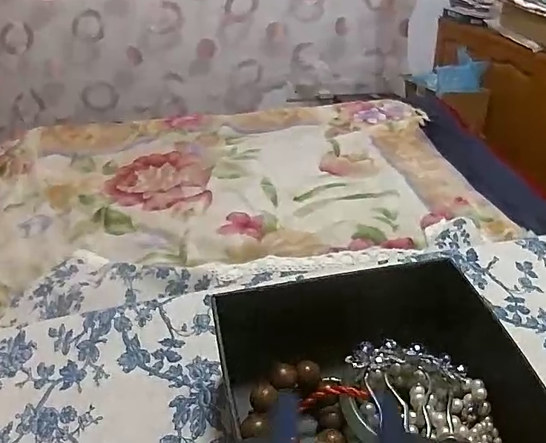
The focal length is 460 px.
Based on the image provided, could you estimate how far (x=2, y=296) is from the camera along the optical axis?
661 millimetres

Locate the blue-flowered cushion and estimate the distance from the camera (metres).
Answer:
(42,437), 0.205 metres

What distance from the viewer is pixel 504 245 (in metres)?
0.33

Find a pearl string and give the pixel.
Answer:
(458, 415)

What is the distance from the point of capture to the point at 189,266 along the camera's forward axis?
29.08 inches

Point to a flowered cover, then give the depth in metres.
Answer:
(205, 192), 0.973 metres

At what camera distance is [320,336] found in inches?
9.07

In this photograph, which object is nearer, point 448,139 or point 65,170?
point 65,170

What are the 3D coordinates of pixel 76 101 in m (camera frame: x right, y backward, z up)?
(-0.875, -1.845, 0.547)

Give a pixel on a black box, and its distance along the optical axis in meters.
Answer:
[339, 281], 0.221 meters

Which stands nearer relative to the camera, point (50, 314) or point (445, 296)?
point (445, 296)

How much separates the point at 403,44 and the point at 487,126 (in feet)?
1.91

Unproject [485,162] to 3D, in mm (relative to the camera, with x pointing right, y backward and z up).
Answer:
(542, -1089, 167)

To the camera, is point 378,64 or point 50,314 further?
point 378,64

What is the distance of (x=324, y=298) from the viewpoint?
0.22 m

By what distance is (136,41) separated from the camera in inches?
70.40

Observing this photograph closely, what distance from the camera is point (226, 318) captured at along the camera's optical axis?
215 millimetres

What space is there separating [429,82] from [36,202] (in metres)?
1.56

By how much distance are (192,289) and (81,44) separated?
1.54 metres

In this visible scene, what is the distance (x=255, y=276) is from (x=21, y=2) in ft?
5.54

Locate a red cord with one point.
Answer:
[335, 392]

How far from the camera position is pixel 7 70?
1669 millimetres
